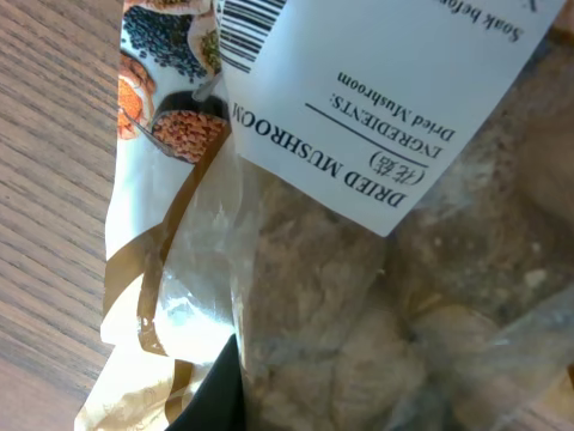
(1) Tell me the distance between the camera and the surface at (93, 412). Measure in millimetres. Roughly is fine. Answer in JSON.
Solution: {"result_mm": 115}
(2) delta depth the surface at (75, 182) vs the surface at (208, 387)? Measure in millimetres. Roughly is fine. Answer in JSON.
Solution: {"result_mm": 35}
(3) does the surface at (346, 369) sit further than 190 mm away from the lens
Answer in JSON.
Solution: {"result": false}
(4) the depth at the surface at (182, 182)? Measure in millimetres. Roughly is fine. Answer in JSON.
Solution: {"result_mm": 84}
